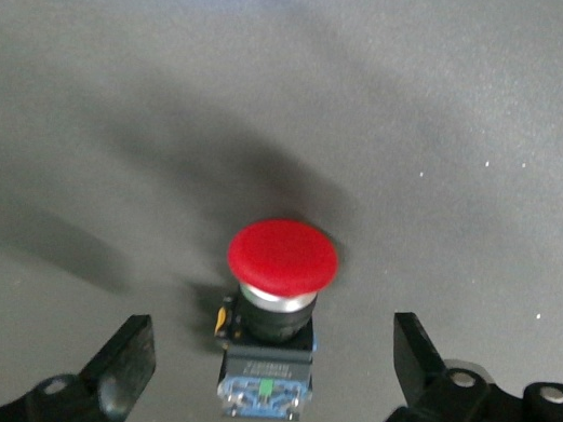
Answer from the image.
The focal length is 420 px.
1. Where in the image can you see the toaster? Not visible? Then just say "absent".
absent
2. Locate a red button with one point. Not visible? Then just say "absent".
(277, 299)
